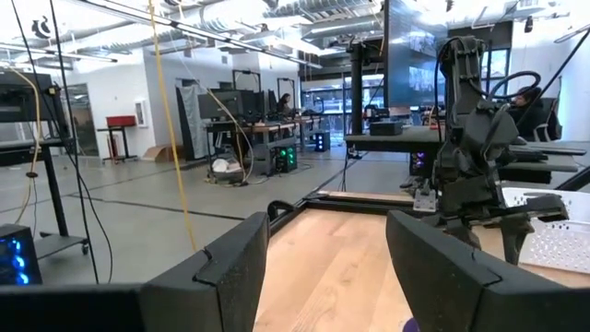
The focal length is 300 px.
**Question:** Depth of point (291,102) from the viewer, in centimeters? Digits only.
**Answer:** 593.3

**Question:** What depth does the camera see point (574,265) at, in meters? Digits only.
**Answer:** 0.450

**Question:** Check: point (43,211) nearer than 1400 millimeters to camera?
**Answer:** no

